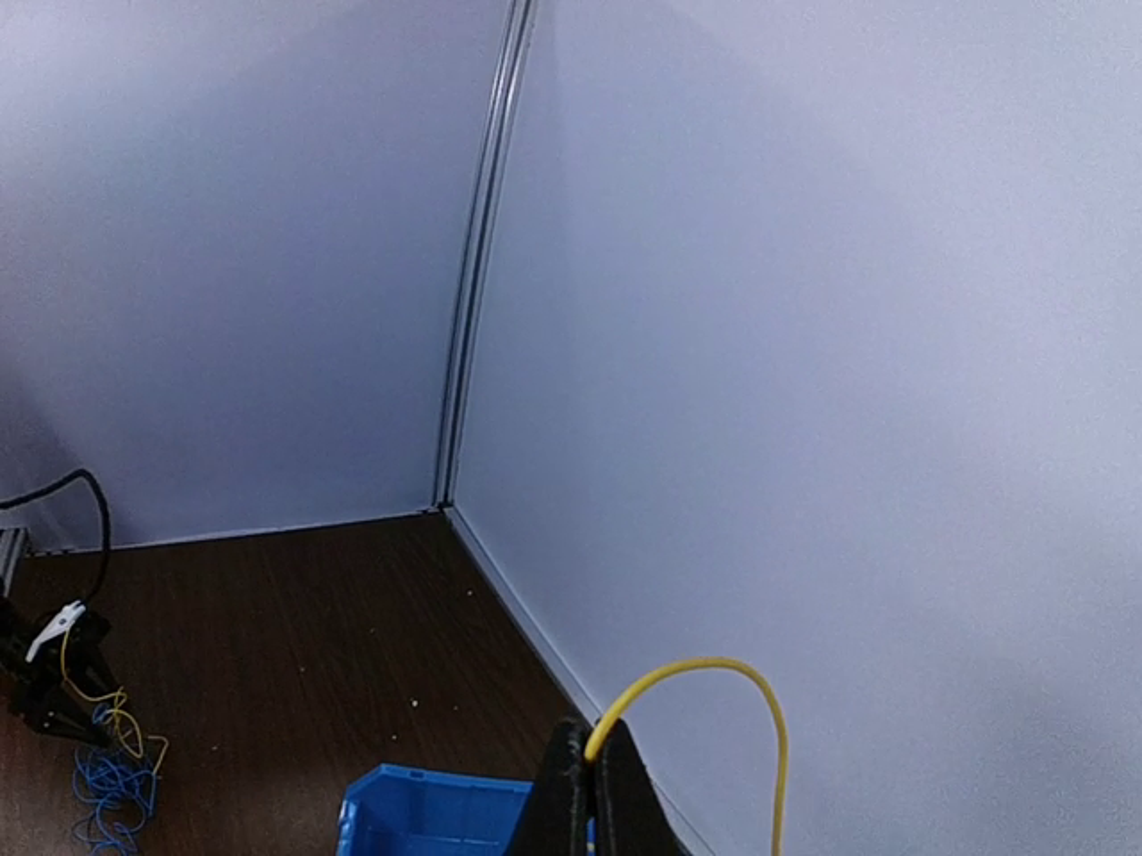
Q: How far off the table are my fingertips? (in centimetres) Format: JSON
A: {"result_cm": 50.0}
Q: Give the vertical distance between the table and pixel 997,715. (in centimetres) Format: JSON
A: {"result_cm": 34.5}
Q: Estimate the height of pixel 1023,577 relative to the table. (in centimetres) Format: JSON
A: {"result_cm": 43.5}
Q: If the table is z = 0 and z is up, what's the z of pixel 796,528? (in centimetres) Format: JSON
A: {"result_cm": 36.1}
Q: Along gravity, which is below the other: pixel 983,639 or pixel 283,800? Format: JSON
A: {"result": "pixel 283,800"}
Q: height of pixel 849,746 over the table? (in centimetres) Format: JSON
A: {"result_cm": 23.5}
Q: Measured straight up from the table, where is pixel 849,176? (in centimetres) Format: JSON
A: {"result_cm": 62.6}
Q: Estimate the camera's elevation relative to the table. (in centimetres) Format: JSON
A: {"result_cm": 58.6}
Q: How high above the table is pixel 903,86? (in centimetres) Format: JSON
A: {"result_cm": 70.0}
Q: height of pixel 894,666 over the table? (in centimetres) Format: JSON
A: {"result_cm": 32.2}
